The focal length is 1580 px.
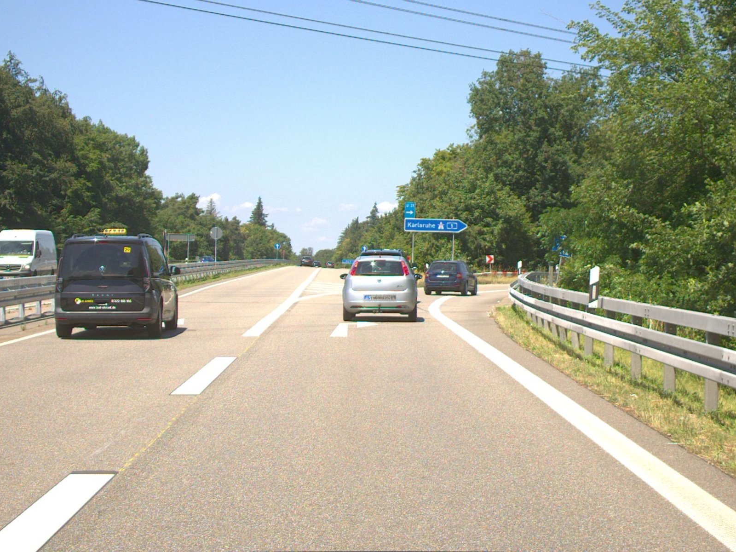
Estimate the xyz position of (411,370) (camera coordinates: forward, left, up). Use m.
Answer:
(20.22, -0.55, -1.21)

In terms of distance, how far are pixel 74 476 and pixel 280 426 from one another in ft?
11.3

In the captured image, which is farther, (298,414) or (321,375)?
(321,375)

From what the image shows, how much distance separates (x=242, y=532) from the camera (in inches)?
342

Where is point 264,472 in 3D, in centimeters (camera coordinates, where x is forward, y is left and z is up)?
(1087, 72, -135)

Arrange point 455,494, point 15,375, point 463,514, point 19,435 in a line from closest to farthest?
point 463,514
point 455,494
point 19,435
point 15,375

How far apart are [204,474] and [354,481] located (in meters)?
1.07

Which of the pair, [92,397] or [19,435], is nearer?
[19,435]

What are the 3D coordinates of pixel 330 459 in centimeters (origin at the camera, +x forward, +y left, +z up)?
(1164, 27, -135)

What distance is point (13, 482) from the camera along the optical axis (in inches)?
414

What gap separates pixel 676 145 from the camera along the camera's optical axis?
32.8m

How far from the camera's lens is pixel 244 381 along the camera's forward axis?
18587mm

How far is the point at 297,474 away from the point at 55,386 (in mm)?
7572

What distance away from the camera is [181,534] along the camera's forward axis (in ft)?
27.9

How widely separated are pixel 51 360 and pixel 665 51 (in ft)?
56.1

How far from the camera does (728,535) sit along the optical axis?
8.54 metres

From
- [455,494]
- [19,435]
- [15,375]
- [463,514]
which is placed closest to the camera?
[463,514]

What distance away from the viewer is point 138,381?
18.4 m

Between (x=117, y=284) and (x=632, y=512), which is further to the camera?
(x=117, y=284)

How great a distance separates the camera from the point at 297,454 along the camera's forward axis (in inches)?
467

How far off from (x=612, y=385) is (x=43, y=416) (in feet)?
21.8

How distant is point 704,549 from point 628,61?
25115mm

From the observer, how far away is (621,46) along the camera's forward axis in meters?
33.4
